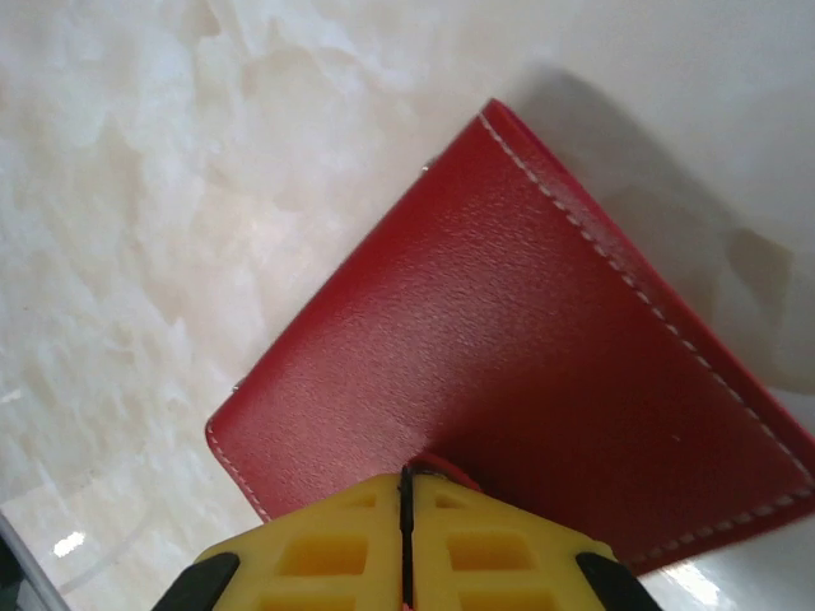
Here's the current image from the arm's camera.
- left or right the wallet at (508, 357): right
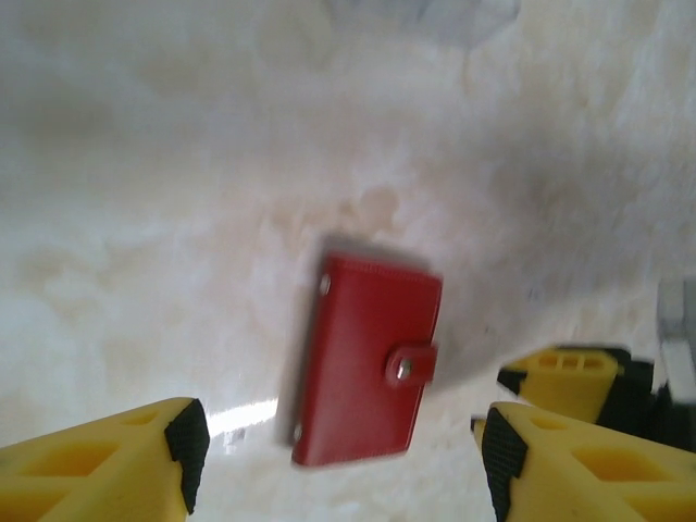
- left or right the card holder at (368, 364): right
